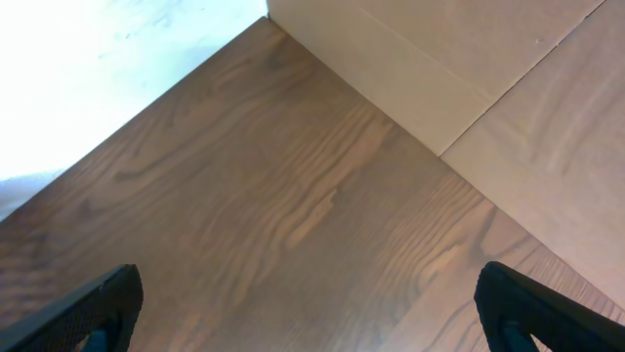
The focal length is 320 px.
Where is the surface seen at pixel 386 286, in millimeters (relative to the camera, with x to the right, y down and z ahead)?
(112, 165, 463)

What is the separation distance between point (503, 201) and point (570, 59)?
265 mm

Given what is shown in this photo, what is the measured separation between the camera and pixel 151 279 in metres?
0.470

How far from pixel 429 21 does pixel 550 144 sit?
187 mm

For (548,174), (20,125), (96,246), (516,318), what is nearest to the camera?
(516,318)

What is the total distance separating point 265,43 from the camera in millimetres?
597

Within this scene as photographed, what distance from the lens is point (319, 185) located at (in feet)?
1.677

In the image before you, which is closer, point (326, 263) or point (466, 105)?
point (466, 105)

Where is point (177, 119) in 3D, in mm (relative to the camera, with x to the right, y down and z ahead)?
(-231, -95, 550)

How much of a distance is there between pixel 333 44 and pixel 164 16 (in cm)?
25.7

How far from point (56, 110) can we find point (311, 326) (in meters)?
0.469

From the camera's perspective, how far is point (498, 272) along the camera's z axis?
0.281 ft

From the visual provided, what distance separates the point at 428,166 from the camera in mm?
518

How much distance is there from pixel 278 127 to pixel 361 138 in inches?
5.60

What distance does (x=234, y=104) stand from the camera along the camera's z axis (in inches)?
21.96

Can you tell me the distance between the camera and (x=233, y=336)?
1.457 feet

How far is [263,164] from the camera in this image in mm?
523

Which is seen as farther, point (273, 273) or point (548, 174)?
point (273, 273)

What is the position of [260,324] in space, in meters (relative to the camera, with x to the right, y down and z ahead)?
(-0.070, 0.213, 0.449)

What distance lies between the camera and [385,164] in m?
0.520

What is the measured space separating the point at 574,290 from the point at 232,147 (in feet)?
1.855

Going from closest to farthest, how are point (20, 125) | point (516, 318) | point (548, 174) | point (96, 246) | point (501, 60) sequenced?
point (516, 318) → point (501, 60) → point (548, 174) → point (20, 125) → point (96, 246)

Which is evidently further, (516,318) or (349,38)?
(349,38)
